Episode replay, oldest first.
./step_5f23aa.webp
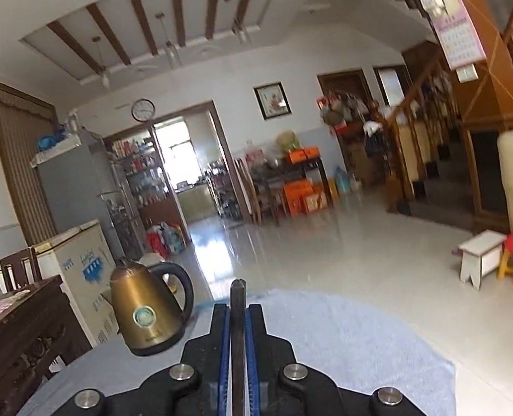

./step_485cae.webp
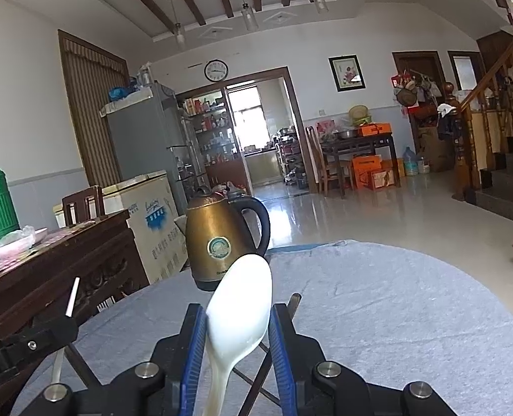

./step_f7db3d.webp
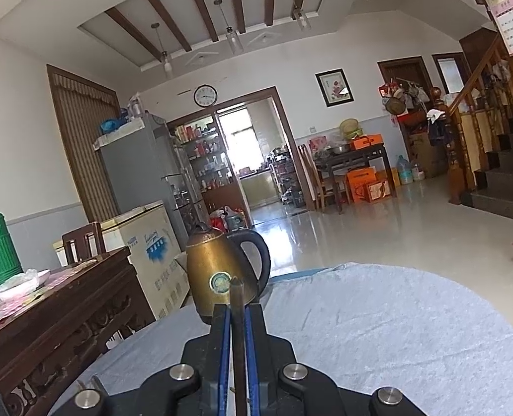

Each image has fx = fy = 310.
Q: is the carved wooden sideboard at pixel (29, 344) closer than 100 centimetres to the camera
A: yes
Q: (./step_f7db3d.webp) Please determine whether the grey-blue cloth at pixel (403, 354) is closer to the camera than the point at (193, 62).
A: yes
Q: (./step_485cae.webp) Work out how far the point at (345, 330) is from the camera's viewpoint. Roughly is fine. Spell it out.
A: forty-two centimetres
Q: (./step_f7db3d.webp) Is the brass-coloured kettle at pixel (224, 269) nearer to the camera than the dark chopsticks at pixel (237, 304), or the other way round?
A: the dark chopsticks
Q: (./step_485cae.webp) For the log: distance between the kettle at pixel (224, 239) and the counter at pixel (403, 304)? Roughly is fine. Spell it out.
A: thirty-nine centimetres
